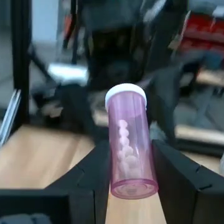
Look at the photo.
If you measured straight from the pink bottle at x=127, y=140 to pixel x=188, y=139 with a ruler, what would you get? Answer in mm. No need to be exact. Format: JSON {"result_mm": 613}
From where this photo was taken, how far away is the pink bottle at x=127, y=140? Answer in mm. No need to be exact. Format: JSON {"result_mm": 100}
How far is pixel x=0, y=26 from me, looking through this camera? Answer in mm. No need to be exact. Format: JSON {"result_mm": 4823}
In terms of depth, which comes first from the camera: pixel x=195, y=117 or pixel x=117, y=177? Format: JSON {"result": "pixel x=117, y=177"}
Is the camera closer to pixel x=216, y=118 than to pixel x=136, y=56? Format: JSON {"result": false}
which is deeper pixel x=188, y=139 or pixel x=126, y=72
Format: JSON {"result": "pixel x=188, y=139"}
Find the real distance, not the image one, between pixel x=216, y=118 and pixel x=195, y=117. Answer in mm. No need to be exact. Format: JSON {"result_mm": 382}
